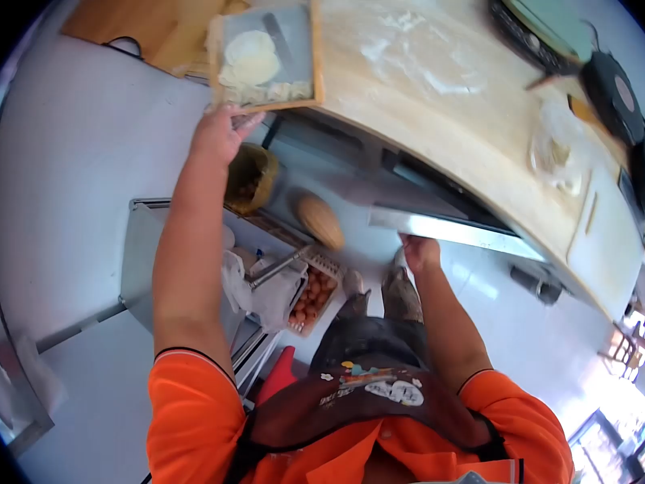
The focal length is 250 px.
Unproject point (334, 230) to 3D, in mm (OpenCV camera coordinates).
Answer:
(54, -56, 1155)

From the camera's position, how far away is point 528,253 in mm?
445

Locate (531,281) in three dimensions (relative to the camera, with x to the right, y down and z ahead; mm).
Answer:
(1020, 182, 880)

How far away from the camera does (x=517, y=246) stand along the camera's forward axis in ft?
1.480

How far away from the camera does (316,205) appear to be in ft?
3.912

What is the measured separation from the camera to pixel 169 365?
188 mm

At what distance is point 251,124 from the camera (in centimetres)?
35.8

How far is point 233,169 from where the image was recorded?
3.324ft

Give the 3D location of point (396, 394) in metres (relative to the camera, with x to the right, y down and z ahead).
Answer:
(0.080, 0.167, 0.226)

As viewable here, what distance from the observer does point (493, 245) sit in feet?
1.532

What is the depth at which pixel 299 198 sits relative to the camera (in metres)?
1.238

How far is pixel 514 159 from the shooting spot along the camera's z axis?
340 mm
